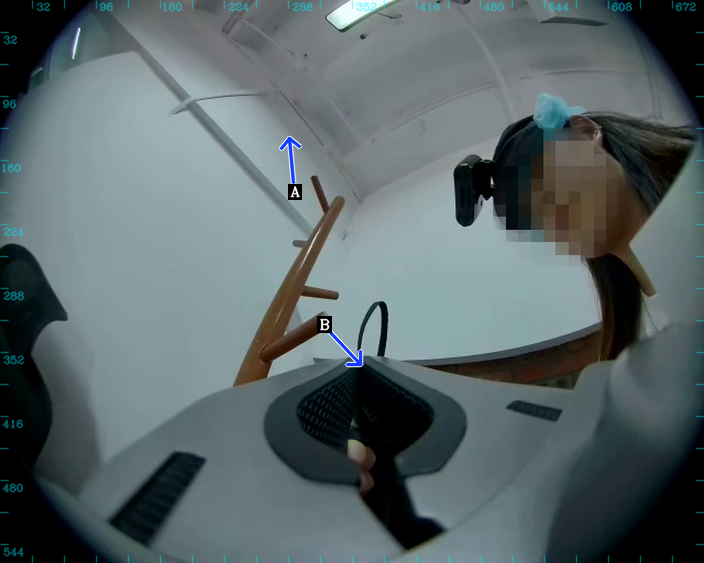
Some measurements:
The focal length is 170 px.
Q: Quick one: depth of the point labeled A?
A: The point labeled A has a depth from the camera of 1.006m.
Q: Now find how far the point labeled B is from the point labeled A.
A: The direct distance between the point labeled A and the point labeled B works out to 1.556m.
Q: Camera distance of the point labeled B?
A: The distance from the camera to the point labeled B comes out to 0.082m.
